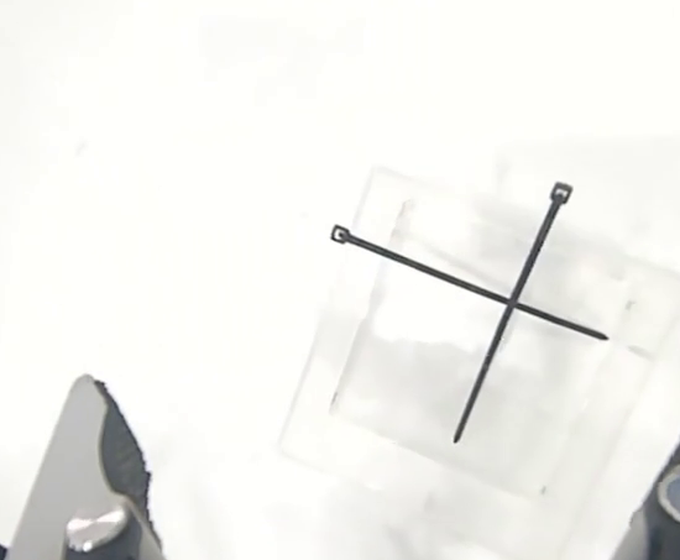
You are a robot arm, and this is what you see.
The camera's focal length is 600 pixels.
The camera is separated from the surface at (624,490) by 17.7 cm.
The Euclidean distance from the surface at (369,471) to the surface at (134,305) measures 11.5 cm.
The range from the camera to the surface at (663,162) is 17.5 cm.
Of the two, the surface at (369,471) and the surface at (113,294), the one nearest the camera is the surface at (369,471).
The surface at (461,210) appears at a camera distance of 19.5 cm.
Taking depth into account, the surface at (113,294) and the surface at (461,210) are 14.3 cm apart.
